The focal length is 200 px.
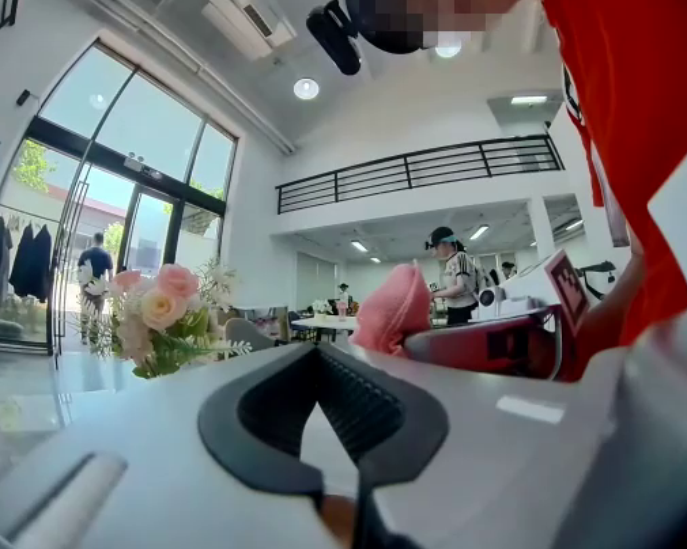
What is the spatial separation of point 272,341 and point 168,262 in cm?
227.3

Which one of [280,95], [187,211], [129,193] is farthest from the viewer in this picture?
[280,95]

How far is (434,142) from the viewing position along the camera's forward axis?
348.2 cm

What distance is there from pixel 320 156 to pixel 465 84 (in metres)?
3.902

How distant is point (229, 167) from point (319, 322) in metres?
3.807

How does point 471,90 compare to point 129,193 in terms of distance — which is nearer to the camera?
point 129,193

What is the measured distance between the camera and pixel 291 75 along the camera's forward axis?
3248 millimetres

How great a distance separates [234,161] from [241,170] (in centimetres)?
36.2

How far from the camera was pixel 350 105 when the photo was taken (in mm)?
4081

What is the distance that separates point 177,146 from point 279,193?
2.563m

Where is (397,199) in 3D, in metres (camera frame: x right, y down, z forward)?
(1.013, -1.349, 3.552)

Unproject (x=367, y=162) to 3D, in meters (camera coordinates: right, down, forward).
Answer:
(0.551, -2.293, 3.857)

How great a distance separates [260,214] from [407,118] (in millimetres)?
3874

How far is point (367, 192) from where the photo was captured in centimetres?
395.0

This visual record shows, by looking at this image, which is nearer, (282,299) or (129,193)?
(129,193)

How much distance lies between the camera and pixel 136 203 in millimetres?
1923

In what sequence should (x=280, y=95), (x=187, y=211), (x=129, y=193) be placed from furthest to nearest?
(x=280, y=95)
(x=187, y=211)
(x=129, y=193)

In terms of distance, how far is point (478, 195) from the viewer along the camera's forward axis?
307.8 cm

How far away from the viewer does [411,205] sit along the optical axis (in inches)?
136.37

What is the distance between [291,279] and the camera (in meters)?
5.238

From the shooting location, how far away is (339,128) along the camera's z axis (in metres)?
4.178

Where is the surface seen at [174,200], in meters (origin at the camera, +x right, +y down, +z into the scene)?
(-2.677, -1.124, 2.491)
